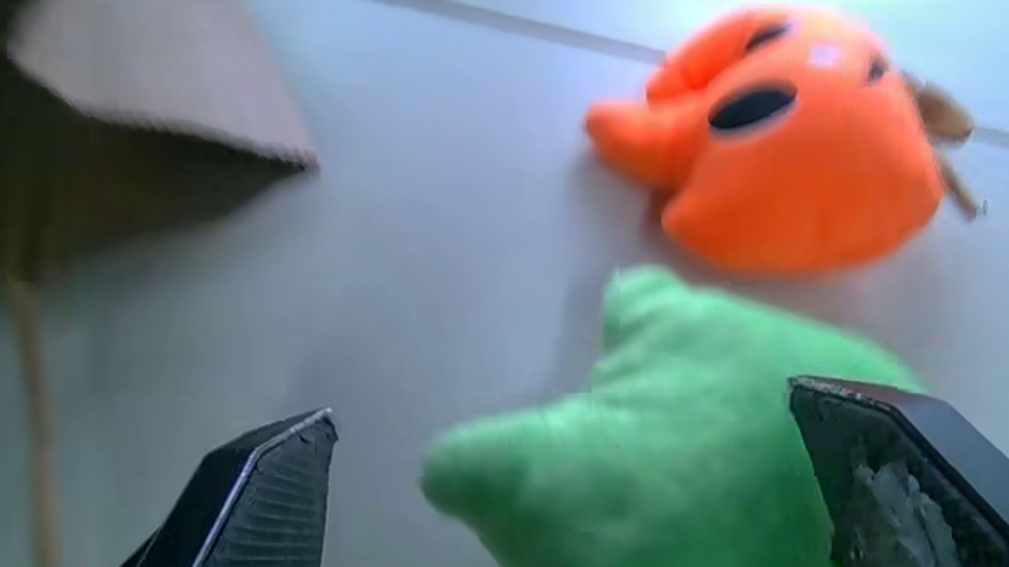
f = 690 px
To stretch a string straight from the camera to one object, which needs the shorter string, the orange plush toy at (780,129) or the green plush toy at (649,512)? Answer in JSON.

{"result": "the green plush toy"}

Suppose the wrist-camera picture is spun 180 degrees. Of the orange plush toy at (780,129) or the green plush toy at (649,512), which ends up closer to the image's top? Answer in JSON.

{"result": "the green plush toy"}

